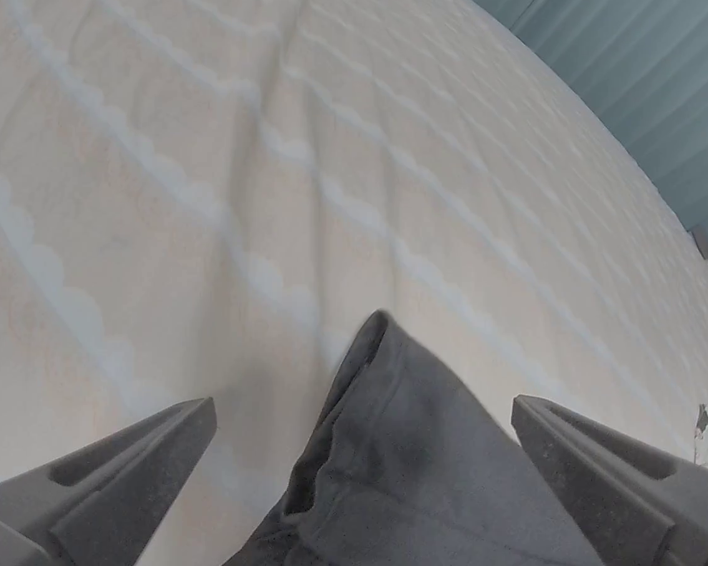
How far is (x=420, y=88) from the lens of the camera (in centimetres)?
31.5

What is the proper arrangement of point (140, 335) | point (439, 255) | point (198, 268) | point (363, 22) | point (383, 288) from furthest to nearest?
point (363, 22) → point (439, 255) → point (383, 288) → point (198, 268) → point (140, 335)

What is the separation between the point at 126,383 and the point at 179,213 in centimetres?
8.4

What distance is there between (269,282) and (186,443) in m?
0.092

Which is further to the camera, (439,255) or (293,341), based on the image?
(439,255)

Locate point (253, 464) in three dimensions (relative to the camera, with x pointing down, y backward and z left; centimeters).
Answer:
(7.8, -12.7, 4.2)

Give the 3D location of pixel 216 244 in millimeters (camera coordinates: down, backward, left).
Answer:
(-18, -150, 67)

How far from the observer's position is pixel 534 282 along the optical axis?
261 mm

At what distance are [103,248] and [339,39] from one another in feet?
1.041

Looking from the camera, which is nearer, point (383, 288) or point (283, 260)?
point (283, 260)

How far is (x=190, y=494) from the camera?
0.111m

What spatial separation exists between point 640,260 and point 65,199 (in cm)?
69.2

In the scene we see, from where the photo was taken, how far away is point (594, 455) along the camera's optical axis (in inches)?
2.30

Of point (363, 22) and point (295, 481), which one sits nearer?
point (295, 481)

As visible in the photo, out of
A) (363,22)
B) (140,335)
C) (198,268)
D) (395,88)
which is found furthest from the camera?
(363,22)

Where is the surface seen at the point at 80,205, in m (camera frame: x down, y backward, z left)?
(-0.035, -0.129, 0.137)

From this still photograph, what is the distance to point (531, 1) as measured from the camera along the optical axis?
2.867 feet

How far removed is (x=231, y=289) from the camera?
5.88 inches

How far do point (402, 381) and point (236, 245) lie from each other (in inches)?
4.28

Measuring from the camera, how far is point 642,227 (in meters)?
0.518

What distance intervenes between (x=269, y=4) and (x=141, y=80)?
0.626 ft

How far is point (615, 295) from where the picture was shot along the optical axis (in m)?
0.332

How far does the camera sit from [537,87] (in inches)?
22.18
